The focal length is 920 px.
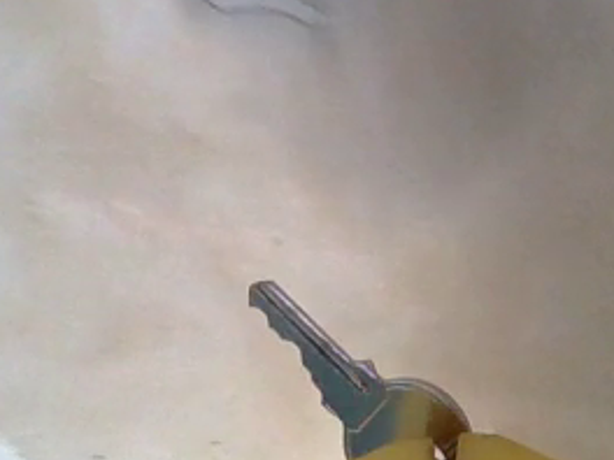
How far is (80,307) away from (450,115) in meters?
0.056

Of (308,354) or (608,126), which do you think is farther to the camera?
(308,354)

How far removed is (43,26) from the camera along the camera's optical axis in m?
0.110

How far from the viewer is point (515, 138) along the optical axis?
0.097m

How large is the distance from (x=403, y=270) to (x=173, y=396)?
3.7cm

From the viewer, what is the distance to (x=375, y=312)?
0.111 meters

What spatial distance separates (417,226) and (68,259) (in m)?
0.046

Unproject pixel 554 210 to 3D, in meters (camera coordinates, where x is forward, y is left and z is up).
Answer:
(0.099, -0.027, 0.002)

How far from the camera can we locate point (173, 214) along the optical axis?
0.114m

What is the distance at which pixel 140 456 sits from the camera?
0.130 m

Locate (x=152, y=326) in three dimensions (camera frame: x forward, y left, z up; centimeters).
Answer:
(12.1, 1.9, -1.2)

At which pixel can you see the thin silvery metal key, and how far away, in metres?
(312,356), 0.116 metres

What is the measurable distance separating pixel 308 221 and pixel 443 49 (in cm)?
2.6

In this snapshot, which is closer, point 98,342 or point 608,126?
point 608,126

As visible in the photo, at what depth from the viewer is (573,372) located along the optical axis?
0.346ft

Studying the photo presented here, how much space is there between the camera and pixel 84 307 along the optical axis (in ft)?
0.406

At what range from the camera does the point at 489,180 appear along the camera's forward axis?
0.100 m
